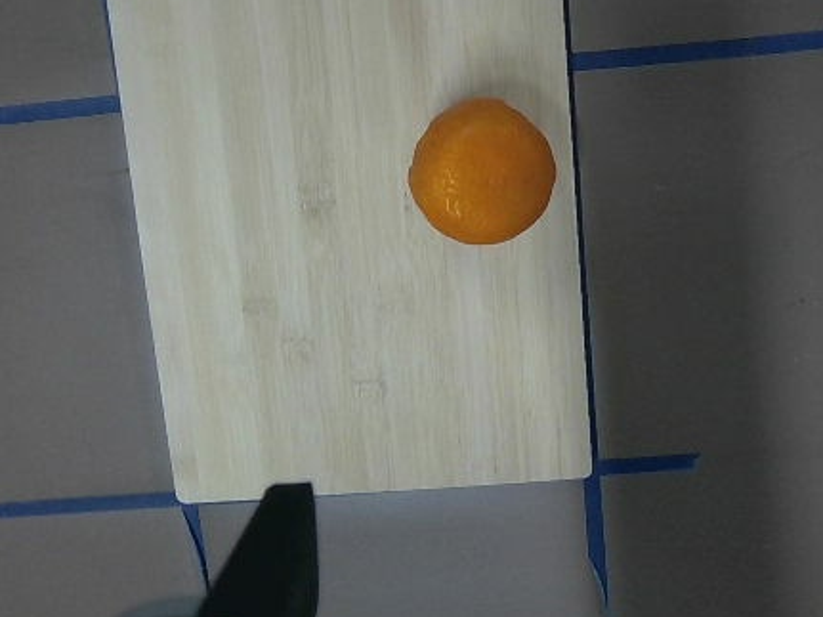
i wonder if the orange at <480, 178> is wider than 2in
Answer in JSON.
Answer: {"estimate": true}
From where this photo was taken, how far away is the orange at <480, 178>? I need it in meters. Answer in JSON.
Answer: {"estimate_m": 0.414}
